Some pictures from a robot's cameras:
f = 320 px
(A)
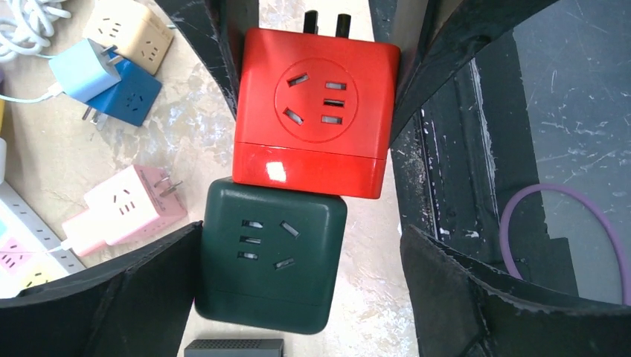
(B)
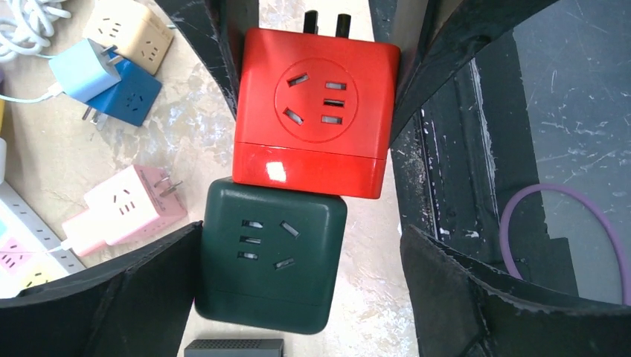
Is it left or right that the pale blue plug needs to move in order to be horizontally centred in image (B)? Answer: right
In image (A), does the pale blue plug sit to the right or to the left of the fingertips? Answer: left
